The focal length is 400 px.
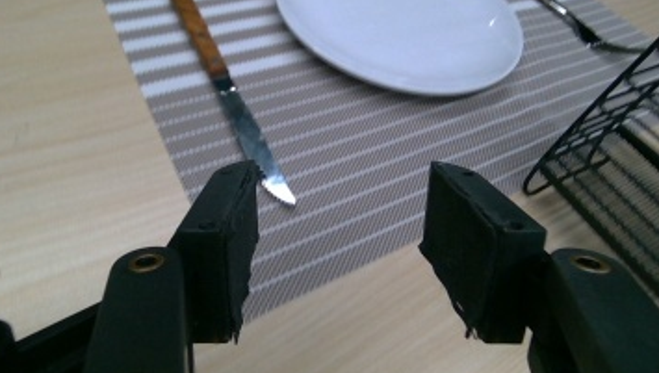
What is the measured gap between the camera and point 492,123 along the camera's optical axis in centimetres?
28.8

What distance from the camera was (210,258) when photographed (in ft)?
0.245

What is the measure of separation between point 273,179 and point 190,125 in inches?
2.49

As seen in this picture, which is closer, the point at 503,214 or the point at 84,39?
the point at 503,214

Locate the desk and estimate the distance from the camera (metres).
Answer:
(28, 138), 0.214 metres

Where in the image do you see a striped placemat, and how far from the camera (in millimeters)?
(362, 147), 254 millimeters

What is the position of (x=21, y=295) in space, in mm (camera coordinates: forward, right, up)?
(172, -136, -49)

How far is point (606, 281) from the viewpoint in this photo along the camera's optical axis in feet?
0.216

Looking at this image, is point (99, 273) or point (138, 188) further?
point (138, 188)

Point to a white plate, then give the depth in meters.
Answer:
(400, 15), 0.333 meters

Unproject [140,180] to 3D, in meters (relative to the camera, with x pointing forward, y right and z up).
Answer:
(0.213, -0.103, 0.003)

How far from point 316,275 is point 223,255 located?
5.24 inches

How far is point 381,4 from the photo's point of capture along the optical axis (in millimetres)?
336

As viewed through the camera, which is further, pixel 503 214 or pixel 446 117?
pixel 446 117

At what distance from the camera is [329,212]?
224 millimetres

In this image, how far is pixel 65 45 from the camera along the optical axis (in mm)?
256

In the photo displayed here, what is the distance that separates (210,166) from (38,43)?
15.2cm

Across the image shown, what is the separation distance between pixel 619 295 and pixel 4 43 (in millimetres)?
333

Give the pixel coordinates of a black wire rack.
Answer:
(630, 154)

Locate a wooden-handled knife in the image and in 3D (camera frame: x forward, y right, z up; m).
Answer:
(227, 91), at (0.255, -0.066, 0.061)

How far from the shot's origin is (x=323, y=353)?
184 mm

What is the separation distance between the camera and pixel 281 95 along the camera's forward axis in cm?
26.6
